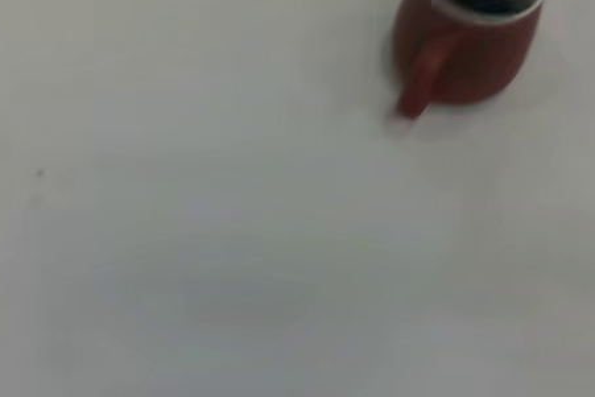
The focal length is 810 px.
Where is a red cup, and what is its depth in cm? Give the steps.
Pixel: (449, 25)
Edges: (393, 36), (532, 36)
Span in the image = 532 - 393 = 139 px
Actual span ≈ 9.2 cm
Distance = focal length · actual span / span in the image = 810 · 9.2 / 139 = 53.6 cm
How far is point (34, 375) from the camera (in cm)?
49.1
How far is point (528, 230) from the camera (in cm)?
54.3
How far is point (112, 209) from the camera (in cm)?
54.0
